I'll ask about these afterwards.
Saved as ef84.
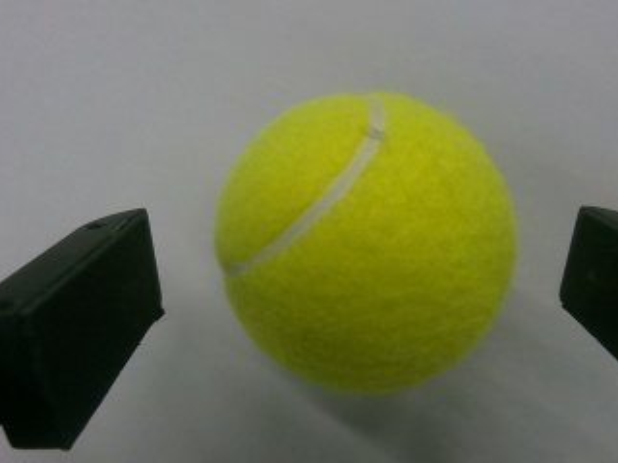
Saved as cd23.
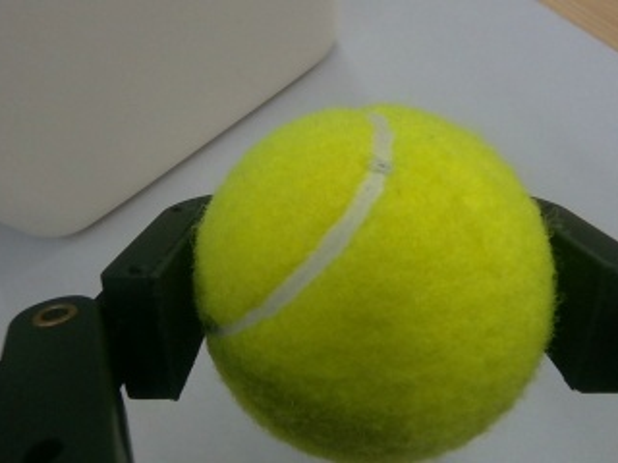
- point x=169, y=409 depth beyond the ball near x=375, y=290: 16.0 cm
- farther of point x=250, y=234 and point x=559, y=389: point x=559, y=389
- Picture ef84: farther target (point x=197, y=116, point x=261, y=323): point x=197, y=116
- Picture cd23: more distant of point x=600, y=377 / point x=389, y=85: point x=389, y=85
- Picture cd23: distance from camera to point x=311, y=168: 7.0 cm
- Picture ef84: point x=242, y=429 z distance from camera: 12.3 cm
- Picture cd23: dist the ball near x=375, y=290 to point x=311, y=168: 2.3 cm
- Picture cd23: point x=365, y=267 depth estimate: 6.2 cm
